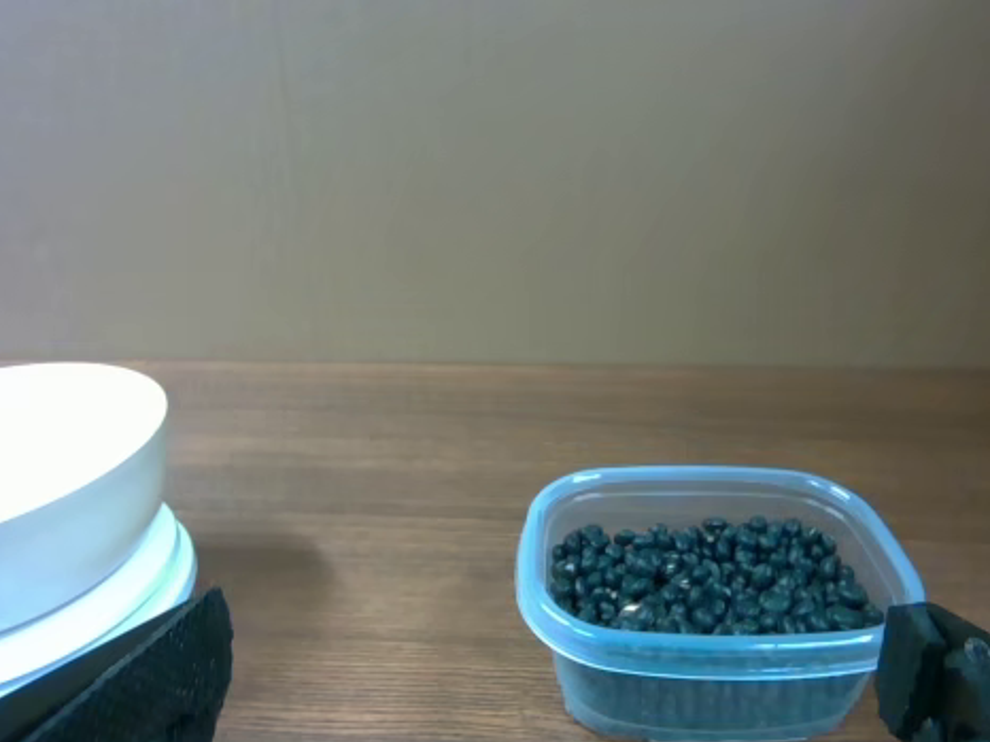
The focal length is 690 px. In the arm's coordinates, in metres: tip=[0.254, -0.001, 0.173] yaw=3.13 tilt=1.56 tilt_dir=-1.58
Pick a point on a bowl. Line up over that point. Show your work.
Bowl: pixel (28, 443)
Spot straight below the gripper: below the image
Offset right in the image: about -0.294 m
Offset up in the image: about 0.251 m
Image right, in the arm's axes = (cos(yaw), sin(yaw)) = (cos(3.13), sin(3.13)) = (-1.000, 0.012)
Image up, in the arm's axes = (-sin(yaw), cos(yaw)) = (-0.012, -1.000)
Move = offset right * image right + offset up * image up = -0.294 * (-1.000, 0.012) + 0.251 * (-0.012, -1.000) = (0.291, -0.255) m
New position = tip + move = (0.254, -0.001) + (0.291, -0.255) = (0.545, -0.256) m
Distance to move = sqrt(0.291^2 + (-0.255)^2) = 0.387 m
Lined up before moving (within 0.02 m)? 0.387 >= 0.02, so no
